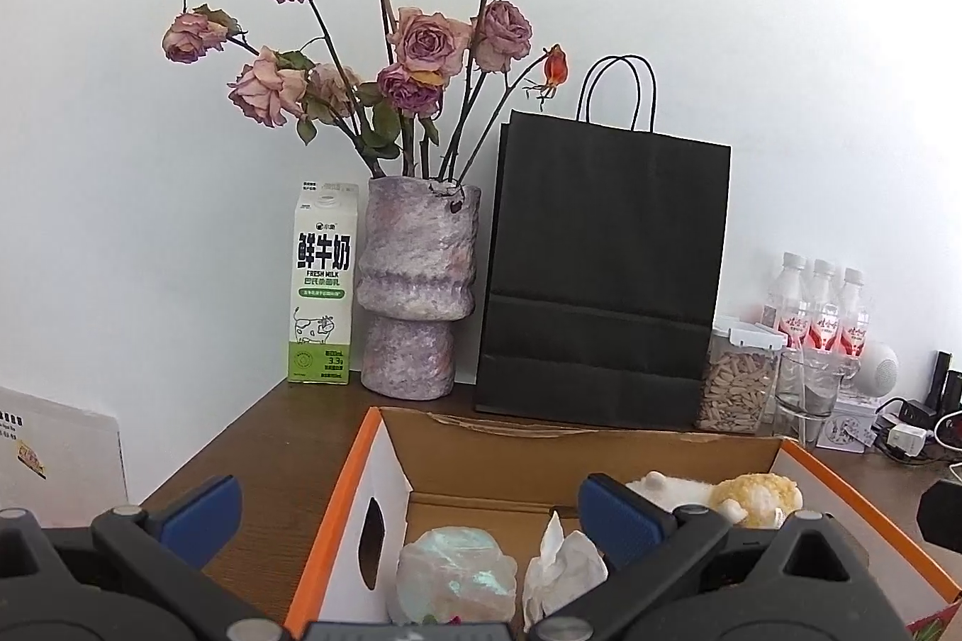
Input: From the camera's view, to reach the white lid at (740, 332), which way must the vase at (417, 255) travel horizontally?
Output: right
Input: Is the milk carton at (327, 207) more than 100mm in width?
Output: No
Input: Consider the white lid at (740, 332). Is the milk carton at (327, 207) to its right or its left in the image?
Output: left
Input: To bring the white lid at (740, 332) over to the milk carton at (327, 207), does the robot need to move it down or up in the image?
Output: up
